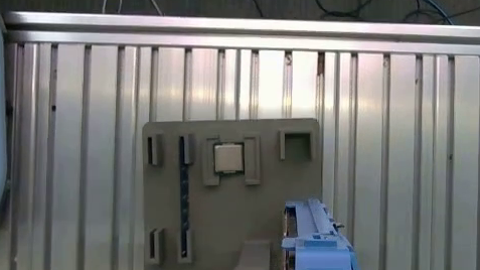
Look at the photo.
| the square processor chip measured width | 0.03 metres. |
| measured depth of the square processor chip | 0.46 metres. |
